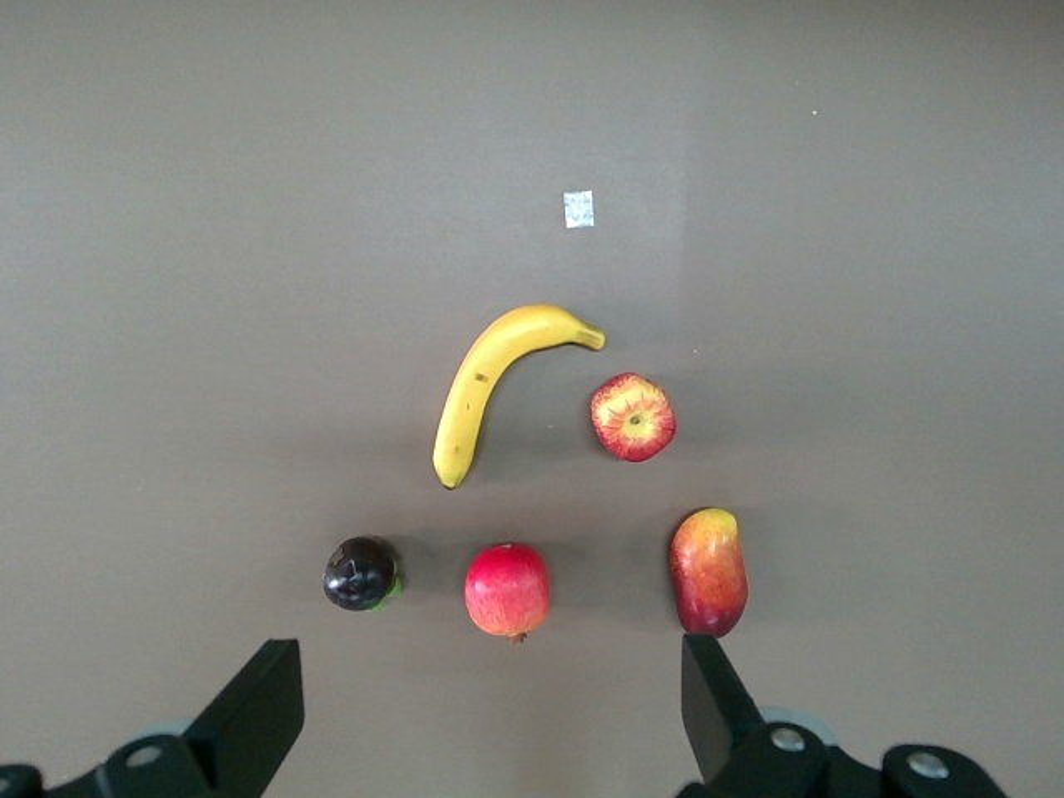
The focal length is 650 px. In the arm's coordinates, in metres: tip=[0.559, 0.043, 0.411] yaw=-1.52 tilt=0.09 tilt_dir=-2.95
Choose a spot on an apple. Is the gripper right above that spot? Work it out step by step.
Apple: pixel (634, 418)
Spot straight below the gripper: (519, 393)
Gap right in the image ≈ 0.092 m
Gap up in the image ≈ -0.013 m
Image right, in the arm's axes = (cos(yaw), sin(yaw)) = (cos(-1.52), sin(-1.52)) = (0.051, -0.999)
Image up, in the arm's axes = (-sin(yaw), cos(yaw)) = (0.999, 0.051)
Move = gap right · image right + gap up · image up = 0.092 · (0.051, -0.999) + (-0.013) · (0.999, 0.051) = (-0.008, -0.093) m
Goal = tip + move = (0.559, 0.043) + (-0.008, -0.093) = (0.551, -0.050) m
Distance to move = √((-0.008)² + (-0.093)²) = 0.093 m
Lined up (within 0.02 m)? 0.093 ≥ 0.02, so no
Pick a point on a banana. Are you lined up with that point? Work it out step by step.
Banana: pixel (471, 389)
Spot straight below the gripper: (519, 393)
Gap right in the image ≈ -0.039 m
Gap up in the image ≈ 0.011 m
Image right, in the arm's axes = (cos(yaw), sin(yaw)) = (cos(-1.52), sin(-1.52)) = (0.051, -0.999)
Image up, in the arm's axes = (-sin(yaw), cos(yaw)) = (0.999, 0.051)
Move = gap right · image right + gap up · image up = -0.039 · (0.051, -0.999) + 0.011 · (0.999, 0.051) = (0.009, 0.040) m
Goal = tip + move = (0.559, 0.043) + (0.009, 0.040) = (0.568, 0.083) m
Distance to move = √(0.009² + 0.040²) = 0.041 m
Lined up (within 0.02 m)? 0.041 ≥ 0.02, so no
